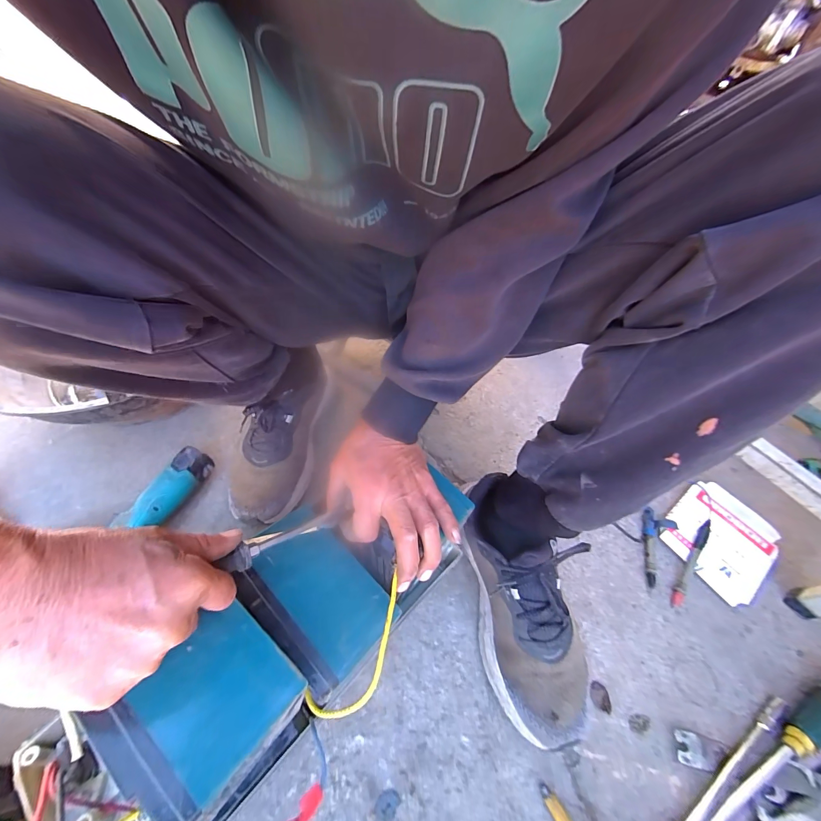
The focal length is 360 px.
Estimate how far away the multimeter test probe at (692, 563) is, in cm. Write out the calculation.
Opposite edges: (708, 519), (672, 607)
True span ≈ 12.7 cm
Span in pixels = sqrt((708 - 672)^2 + (607 - 519)^2) = 95 px
Distance = focal length * true span / span in pixels = 360 * 12.7 / 95 = 48.1 cm
